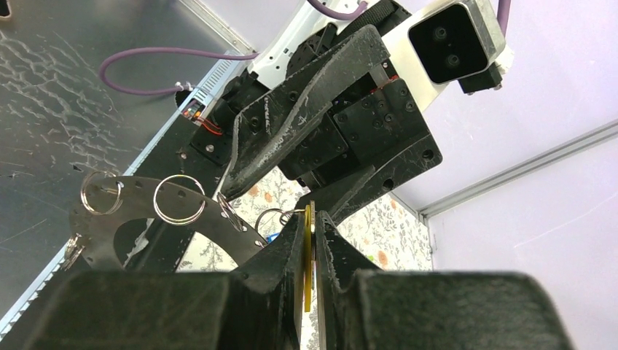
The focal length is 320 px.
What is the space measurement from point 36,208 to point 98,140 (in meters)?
0.12

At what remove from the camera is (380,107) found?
200 mm

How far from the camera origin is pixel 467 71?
186 millimetres

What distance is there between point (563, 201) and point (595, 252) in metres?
0.16

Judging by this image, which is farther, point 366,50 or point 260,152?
point 366,50

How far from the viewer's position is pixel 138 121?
510 mm

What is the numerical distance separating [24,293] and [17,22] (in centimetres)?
38.5

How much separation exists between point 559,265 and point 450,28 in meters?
0.82

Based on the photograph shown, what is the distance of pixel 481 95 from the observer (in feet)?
2.71

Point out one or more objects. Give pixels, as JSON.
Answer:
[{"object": "yellow key tag", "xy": [307, 252]}, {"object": "keyring", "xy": [155, 204]}]

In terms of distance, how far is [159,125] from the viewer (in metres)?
0.53

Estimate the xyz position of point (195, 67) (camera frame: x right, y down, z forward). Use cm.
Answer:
(-24.6, -23.5, 66.2)

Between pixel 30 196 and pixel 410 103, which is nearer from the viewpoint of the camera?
pixel 410 103

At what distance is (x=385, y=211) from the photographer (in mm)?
929

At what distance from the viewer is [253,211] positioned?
59.2 centimetres

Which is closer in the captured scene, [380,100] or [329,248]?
[329,248]

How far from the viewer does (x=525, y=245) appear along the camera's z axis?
0.83m

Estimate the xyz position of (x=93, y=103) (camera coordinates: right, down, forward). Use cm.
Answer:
(-33.0, -11.3, 47.1)
